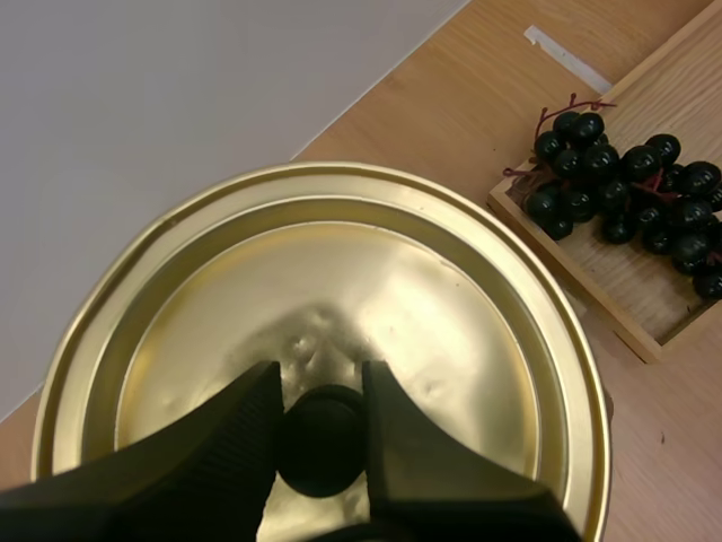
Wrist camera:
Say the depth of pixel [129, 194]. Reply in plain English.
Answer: Pixel [129, 194] lies at roughly 30.1 cm from the camera.
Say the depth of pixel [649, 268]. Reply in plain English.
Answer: Pixel [649, 268] lies at roughly 30.5 cm from the camera.
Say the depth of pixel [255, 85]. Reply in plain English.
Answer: Pixel [255, 85] lies at roughly 30.2 cm from the camera.
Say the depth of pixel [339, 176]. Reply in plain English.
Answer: Pixel [339, 176] lies at roughly 14.8 cm from the camera.
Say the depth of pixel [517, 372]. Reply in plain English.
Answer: Pixel [517, 372] lies at roughly 14.1 cm from the camera.
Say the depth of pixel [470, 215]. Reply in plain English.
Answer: Pixel [470, 215] lies at roughly 14.2 cm from the camera.
